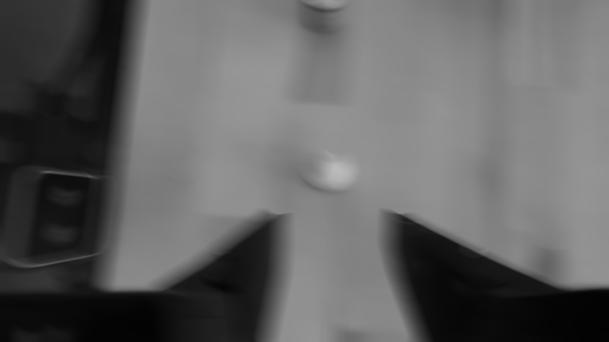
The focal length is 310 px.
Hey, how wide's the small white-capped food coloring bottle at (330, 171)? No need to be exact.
0.02m
